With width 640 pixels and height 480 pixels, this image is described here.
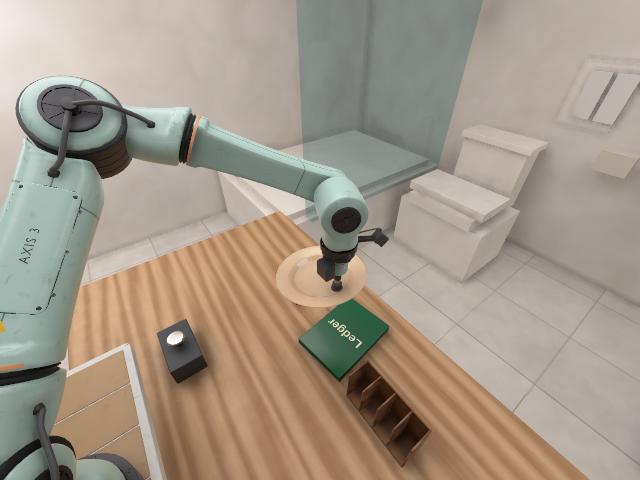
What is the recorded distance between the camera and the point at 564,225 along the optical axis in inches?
80.08

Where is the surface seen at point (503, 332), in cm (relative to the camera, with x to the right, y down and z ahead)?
(111.1, 56.0, 172.9)

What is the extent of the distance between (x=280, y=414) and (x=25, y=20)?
7.454 ft

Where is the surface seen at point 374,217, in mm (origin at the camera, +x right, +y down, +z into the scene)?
(446, -184, 2336)

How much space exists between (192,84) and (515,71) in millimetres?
2249

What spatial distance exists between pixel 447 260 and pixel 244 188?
1605mm

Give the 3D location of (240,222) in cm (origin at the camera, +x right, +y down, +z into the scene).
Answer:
(-70.3, -15.5, 252.5)

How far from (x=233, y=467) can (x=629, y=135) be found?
2.431 m

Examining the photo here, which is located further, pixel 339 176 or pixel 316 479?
pixel 316 479

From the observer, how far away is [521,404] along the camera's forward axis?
141.6 cm

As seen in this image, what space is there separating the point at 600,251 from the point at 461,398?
1988 mm

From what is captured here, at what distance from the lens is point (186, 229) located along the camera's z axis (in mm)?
2557

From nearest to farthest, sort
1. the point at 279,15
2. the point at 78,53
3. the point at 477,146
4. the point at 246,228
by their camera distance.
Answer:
the point at 246,228
the point at 78,53
the point at 477,146
the point at 279,15

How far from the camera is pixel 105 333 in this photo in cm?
85.4

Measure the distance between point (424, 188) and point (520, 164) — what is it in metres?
0.611

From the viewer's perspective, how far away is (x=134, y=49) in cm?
179.6

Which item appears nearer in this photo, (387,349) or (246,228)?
(387,349)

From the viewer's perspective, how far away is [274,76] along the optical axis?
7.869 ft

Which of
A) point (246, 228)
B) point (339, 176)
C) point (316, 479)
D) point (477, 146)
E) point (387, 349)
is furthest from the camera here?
point (477, 146)

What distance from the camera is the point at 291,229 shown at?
125.0cm

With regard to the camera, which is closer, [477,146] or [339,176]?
[339,176]

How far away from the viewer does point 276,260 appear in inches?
43.17

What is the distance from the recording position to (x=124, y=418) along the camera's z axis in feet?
1.653
